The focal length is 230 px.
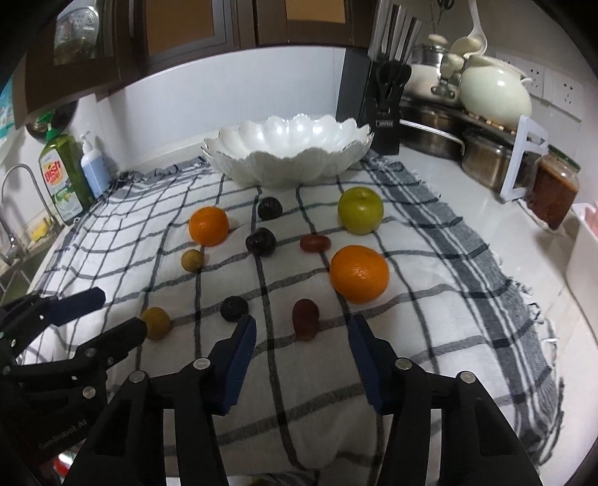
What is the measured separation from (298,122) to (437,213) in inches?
13.69

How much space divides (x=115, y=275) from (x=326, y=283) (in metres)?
0.25

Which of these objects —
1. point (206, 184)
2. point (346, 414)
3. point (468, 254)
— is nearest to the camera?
point (346, 414)

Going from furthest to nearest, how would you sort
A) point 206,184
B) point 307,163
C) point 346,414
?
point 206,184, point 307,163, point 346,414

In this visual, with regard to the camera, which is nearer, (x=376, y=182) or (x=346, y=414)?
(x=346, y=414)

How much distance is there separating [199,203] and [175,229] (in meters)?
0.06

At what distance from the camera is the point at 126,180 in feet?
1.32

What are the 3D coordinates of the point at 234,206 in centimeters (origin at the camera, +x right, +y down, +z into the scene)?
(-9.0, -6.8, 29.3)

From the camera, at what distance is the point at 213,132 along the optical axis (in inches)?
17.97

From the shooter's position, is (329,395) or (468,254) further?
(468,254)

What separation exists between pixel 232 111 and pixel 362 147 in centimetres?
34.5

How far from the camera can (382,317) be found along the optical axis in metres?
0.16

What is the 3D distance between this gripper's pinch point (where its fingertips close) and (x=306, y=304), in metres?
0.03

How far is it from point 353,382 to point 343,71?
1.705 feet

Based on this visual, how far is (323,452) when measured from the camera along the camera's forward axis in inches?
3.83

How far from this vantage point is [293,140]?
17.32 inches

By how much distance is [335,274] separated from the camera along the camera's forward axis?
167 mm

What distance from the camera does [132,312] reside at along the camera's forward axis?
0.17m

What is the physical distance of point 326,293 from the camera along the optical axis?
0.18 meters

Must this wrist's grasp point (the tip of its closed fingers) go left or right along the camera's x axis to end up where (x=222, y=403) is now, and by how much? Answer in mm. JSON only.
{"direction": "left", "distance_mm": 26}

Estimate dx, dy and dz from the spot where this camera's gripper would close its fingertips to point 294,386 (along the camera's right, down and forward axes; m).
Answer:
(-0.006, 0.046, 0.001)

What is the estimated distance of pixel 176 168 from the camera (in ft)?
1.42

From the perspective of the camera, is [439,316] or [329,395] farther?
[439,316]

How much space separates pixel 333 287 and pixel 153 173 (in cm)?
48.6

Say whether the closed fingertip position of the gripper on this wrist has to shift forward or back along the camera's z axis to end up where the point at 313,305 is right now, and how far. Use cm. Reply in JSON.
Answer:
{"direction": "forward", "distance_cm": 3.4}

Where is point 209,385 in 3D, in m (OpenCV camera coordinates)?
(-0.031, 0.043, 0.065)

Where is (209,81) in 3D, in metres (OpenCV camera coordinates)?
(-0.207, -0.390, 0.369)
